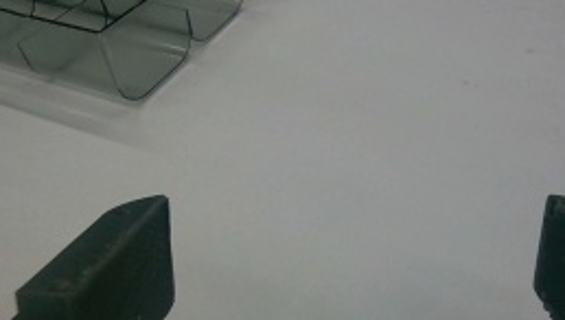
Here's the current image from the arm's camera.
What distance separates the point at 185,209 from the camera (cm)? No need to be exact. Return JSON.
Answer: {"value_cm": 20}
I want to know how far the box at 64,5 is from the camera. Answer in cm. No need to be exact. Return JSON.
Answer: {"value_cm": 32}
which one closer to camera, the point at 443,307 or the point at 340,183? Return JSON.
Answer: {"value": "point at 443,307"}
Which is more close to camera, the point at 421,303 or the point at 222,237? Return JSON.
Answer: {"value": "point at 421,303"}
